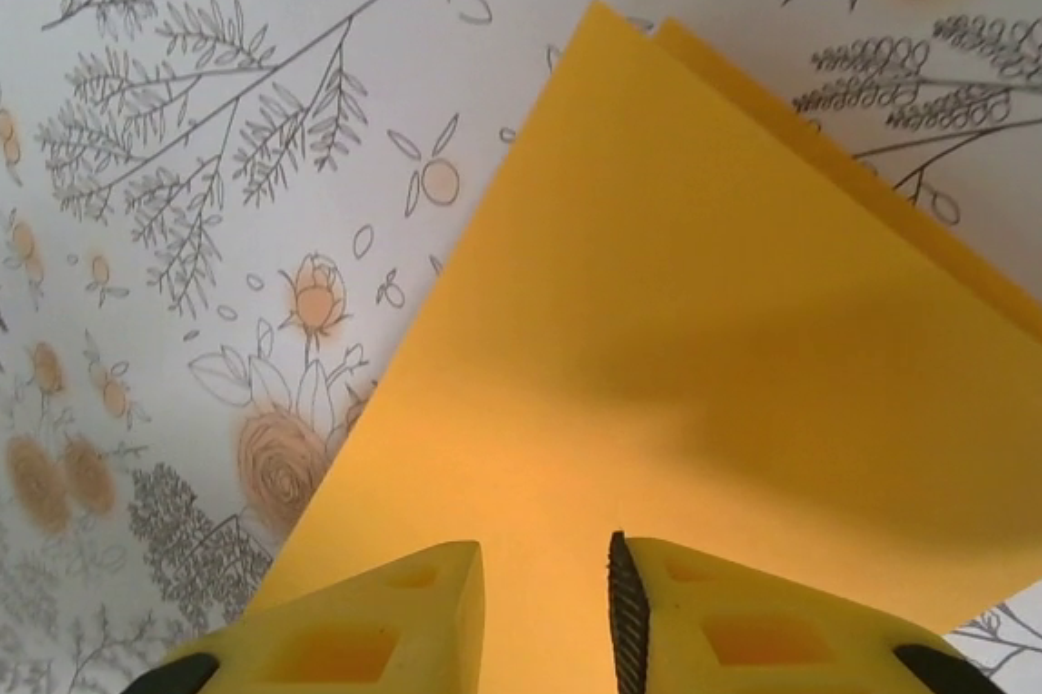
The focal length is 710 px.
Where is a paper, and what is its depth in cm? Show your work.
Pixel: (672, 340)
Opposite edges: (425, 303), (970, 613)
Size in the image = √((970 − 425)² + (613 − 303)²) = 627 px
Actual size ≈ 10.3 cm
Depth = focal length × actual size ÷ size in the image = 710 × 10.3 ÷ 627 = 11.7 cm
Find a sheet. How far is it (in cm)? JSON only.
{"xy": [358, 77], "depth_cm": 14.7}
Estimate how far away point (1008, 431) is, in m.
0.09
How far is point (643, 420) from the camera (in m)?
0.12
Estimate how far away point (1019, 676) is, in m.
0.11
